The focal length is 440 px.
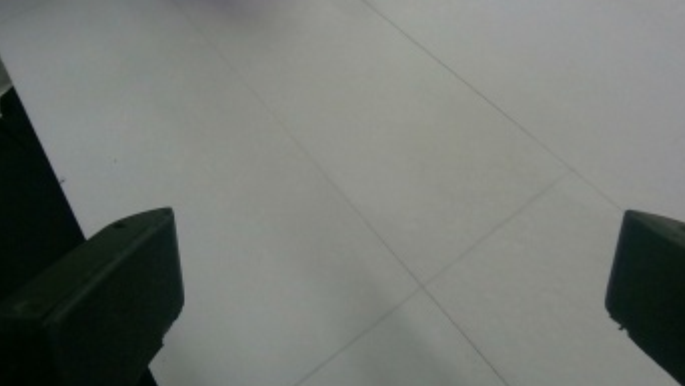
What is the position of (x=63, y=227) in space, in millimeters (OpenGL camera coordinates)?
(-137, -17, -215)

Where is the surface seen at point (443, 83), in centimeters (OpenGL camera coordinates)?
(5.5, 6.0, -23.7)

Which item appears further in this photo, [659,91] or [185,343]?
[659,91]

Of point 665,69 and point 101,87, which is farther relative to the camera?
point 101,87

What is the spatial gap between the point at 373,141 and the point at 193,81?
11.3cm

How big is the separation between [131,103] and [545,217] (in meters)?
0.228

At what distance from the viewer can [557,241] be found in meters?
0.188

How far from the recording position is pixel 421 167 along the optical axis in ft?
0.698

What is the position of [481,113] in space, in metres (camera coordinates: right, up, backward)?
(0.072, 0.042, -0.225)

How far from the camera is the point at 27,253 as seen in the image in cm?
20.9

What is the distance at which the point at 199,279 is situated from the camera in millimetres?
195

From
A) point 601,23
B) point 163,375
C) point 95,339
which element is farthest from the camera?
point 601,23

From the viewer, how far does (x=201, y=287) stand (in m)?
0.193

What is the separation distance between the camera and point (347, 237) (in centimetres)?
19.9

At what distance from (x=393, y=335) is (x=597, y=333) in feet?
0.265

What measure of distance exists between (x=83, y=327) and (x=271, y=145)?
6.78 inches

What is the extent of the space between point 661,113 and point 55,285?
0.259 m

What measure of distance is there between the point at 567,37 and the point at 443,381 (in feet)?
0.661

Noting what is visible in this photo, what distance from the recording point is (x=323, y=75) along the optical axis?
248 mm

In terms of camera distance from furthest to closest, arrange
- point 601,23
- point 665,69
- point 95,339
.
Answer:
point 601,23, point 665,69, point 95,339

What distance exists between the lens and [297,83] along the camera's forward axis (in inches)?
9.68

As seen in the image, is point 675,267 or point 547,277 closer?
point 675,267

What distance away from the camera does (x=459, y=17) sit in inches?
10.26
